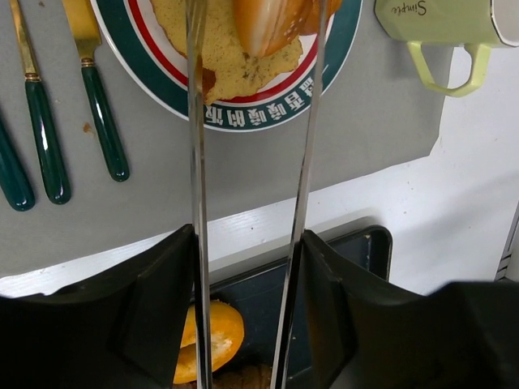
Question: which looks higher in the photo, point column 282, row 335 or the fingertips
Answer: the fingertips

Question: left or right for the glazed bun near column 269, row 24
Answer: right

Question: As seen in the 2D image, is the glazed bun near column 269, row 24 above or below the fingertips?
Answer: above

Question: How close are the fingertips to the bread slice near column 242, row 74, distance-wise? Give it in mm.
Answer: 127 millimetres

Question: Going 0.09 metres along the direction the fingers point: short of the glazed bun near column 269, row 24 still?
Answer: yes

